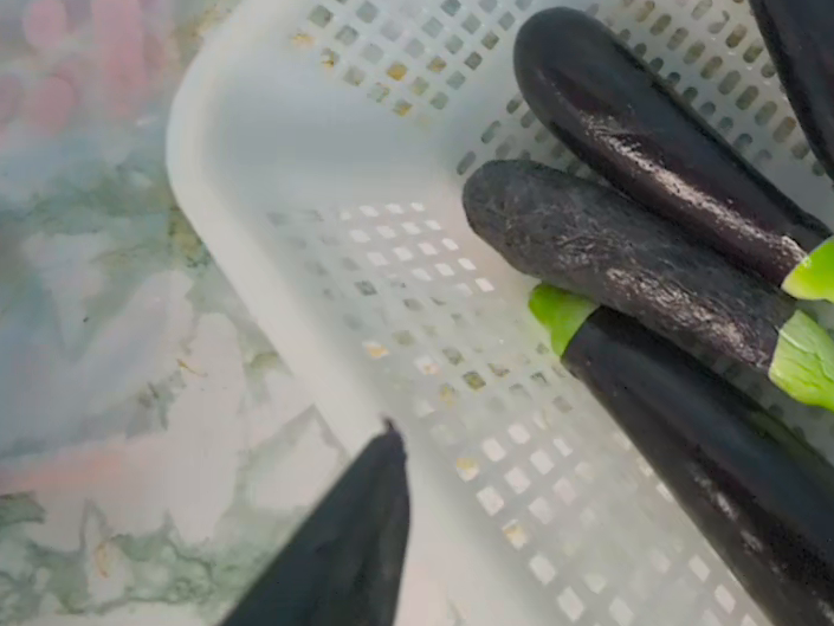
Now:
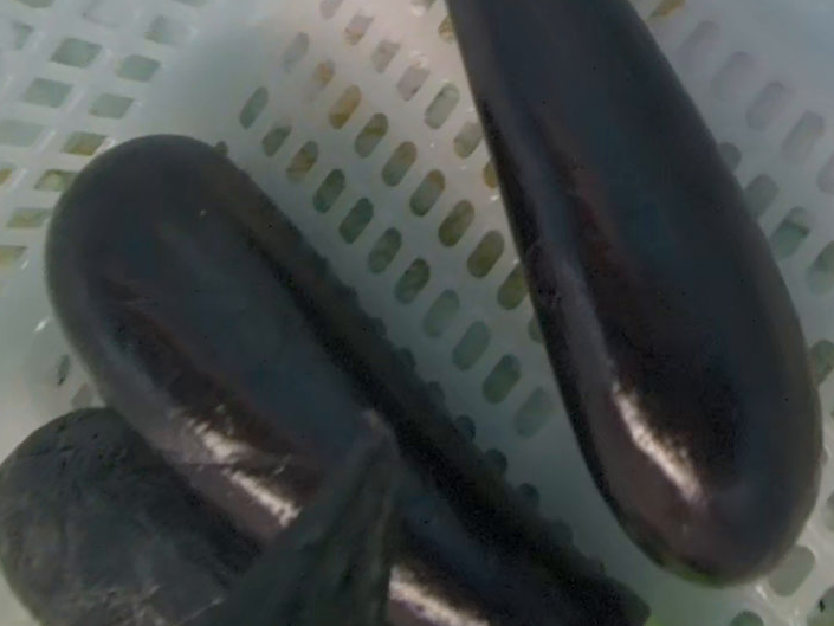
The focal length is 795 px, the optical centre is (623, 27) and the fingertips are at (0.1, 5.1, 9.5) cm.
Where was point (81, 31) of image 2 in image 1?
out of view
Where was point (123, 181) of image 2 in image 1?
[549, 22]
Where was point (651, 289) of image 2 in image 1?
out of view
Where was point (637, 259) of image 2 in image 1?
[833, 48]
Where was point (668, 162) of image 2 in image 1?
out of view
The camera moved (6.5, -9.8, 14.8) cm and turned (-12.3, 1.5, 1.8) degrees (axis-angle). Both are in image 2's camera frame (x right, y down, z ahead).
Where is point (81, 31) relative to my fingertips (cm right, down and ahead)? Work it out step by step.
Same point in image 1: out of view, so can't triangulate
Estimated depth ≈ 17.1 cm
Right of the camera = (x - centre x) × depth / focal length = (81 - 623) × 17.1 / 795 = -11.7 cm
Down from the camera = (y - centre y) × depth / focal length = (31 - 27) × 17.1 / 795 = 0.1 cm
From the fingertips = (right, down, depth) - fingertips = (-11.7, 0.1, 17.1) - (0.1, 5.1, 9.5) = (-11.8, -5.0, 7.6) cm
Between the fingers? no
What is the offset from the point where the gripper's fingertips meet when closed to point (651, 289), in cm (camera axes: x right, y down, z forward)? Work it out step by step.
Same point in image 1: out of view, so can't triangulate
Estimated depth ≈ 13.0 cm
Right of the camera ≈ 0.5 cm
Down from the camera ≈ 4.0 cm
From the fingertips = (right, down, depth) - fingertips = (0.5, 4.0, 13.0) - (0.1, 5.1, 9.5) = (0.4, -1.1, 3.5) cm
Between the fingers? no
